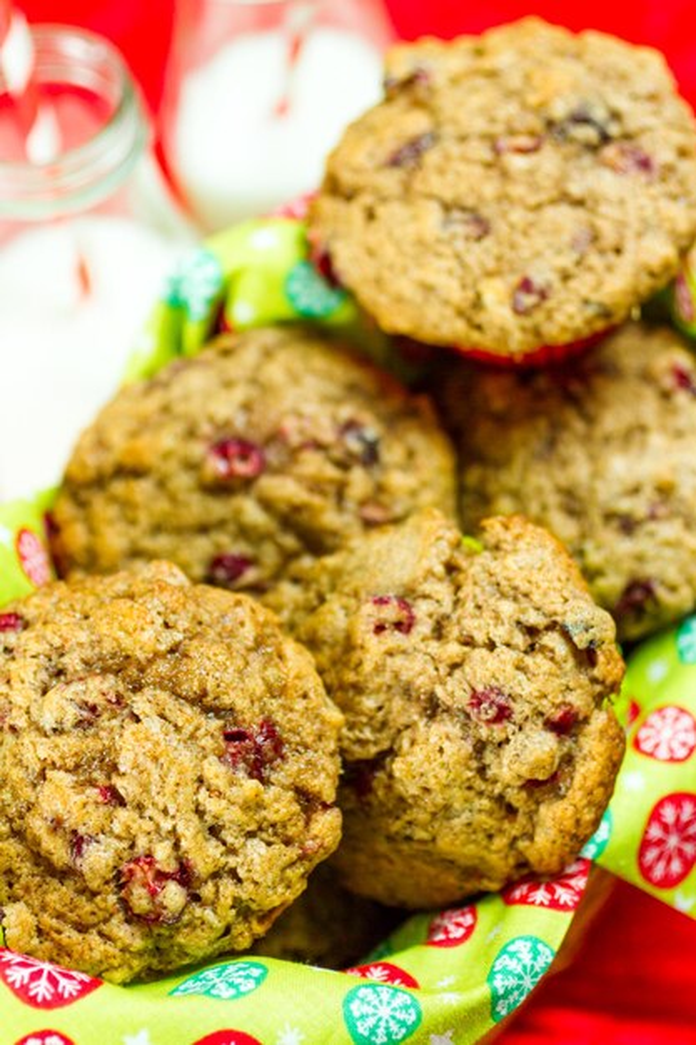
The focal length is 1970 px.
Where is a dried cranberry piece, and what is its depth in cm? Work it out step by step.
Position in the image: (152, 888)
Edge pixels: (121, 882), (186, 897)
Span in the image = sqrt((186 - 121)^2 + (897 - 882)^2) = 67 px
Real span ≈ 1.1 cm
Distance = focal length * real span / span in the image = 1970 * 1.1 / 67 = 32.3 cm
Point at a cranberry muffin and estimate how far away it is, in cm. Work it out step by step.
Position in the image: (463, 705)
Edge pixels: (453, 525), (476, 892)
Span in the image = sqrt((476 - 453)^2 + (892 - 525)^2) = 368 px
Real span ≈ 6.5 cm
Distance = focal length * real span / span in the image = 1970 * 6.5 / 368 = 34.8 cm
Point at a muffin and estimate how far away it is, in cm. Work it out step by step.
Position in the image: (251, 464)
Edge pixels: (57, 504), (438, 424)
Span in the image = sqrt((438 - 57)^2 + (504 - 424)^2) = 389 px
Real span ≈ 7.9 cm
Distance = focal length * real span / span in the image = 1970 * 7.9 / 389 = 40.0 cm
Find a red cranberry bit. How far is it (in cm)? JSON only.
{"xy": [252, 748], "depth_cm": 33.2}
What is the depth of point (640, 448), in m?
0.401
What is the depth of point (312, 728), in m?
0.337
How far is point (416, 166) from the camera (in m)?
0.399
